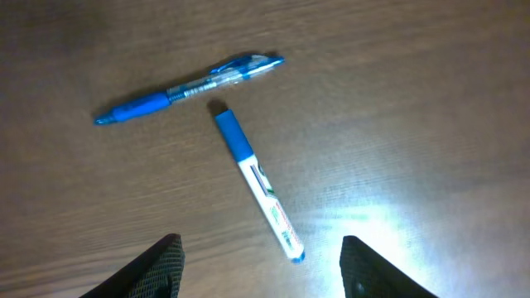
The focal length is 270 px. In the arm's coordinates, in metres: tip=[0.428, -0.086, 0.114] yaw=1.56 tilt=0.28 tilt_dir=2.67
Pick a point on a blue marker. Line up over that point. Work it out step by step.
Blue marker: pixel (238, 144)
Going straight down, the gripper lands at: (244, 169)
Error right in the picture ≈ -0.004 m
Error up in the picture ≈ 0.019 m
Picture right, in the arm's axes = (cos(yaw), sin(yaw)) = (cos(1.56), sin(1.56)) = (0.011, 1.000)
Picture up, in the arm's axes = (-sin(yaw), cos(yaw)) = (-1.000, 0.011)
Move = error right * picture right + error up * picture up = -0.004 * (0.011, 1.000) + 0.019 * (-1.000, 0.011) = (-0.019, -0.004) m
New position = tip + move = (0.428, -0.086) + (-0.019, -0.004) = (0.409, -0.090) m
Length of the move = sqrt((-0.019)^2 + (-0.004)^2) = 0.019 m
Already lined up (within 0.02 m)? 0.019 < 0.02, so yes
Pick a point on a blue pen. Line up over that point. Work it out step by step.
Blue pen: pixel (251, 65)
Going straight down, the gripper lands at: (244, 169)
Error right in the picture ≈ 0.006 m
Error up in the picture ≈ 0.076 m
Picture right, in the arm's axes = (cos(yaw), sin(yaw)) = (cos(1.56), sin(1.56)) = (0.011, 1.000)
Picture up, in the arm's axes = (-sin(yaw), cos(yaw)) = (-1.000, 0.011)
Move = error right * picture right + error up * picture up = 0.006 * (0.011, 1.000) + 0.076 * (-1.000, 0.011) = (-0.076, 0.007) m
New position = tip + move = (0.428, -0.086) + (-0.076, 0.007) = (0.352, -0.079) m
Length of the move = sqrt((-0.076)^2 + 0.007^2) = 0.076 m
Already lined up (within 0.02 m)? 0.076 >= 0.02, so no
